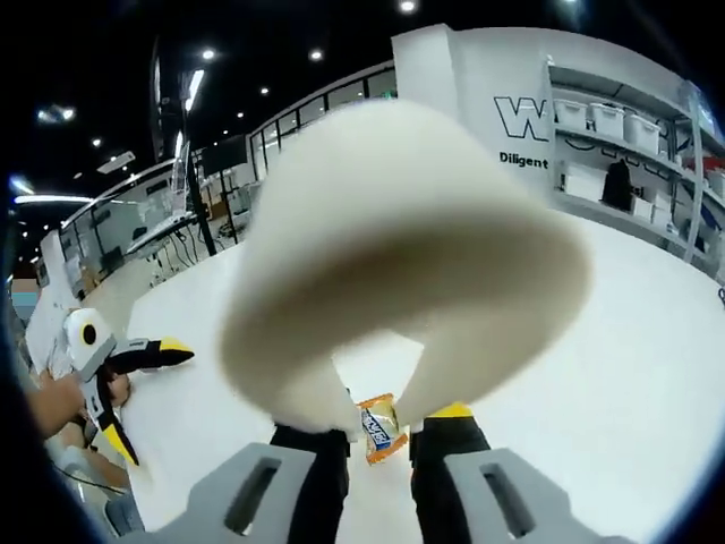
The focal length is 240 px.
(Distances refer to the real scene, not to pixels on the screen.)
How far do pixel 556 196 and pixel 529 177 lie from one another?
609mm

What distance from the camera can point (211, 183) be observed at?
329.0 centimetres

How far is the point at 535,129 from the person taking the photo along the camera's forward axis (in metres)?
1.577

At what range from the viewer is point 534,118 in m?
1.520

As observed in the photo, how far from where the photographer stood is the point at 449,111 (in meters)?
1.848

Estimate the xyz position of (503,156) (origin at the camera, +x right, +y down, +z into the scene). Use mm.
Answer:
(1326, -1293, 1954)

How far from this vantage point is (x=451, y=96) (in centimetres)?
174.4

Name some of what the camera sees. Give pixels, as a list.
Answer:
- small orange snack packet (381, 424)

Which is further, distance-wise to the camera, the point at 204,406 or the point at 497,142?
the point at 497,142

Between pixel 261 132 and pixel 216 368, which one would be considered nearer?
pixel 216 368

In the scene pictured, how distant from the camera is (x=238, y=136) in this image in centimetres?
194.3

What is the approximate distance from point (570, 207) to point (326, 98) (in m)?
4.136

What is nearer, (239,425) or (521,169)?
(239,425)

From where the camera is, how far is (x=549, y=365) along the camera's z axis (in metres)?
0.182

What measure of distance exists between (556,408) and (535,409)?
0.075 feet

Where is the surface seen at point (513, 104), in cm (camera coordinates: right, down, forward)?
(138.5, -177.2, 157.9)

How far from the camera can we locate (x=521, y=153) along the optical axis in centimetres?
180.6

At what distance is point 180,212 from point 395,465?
0.862 metres
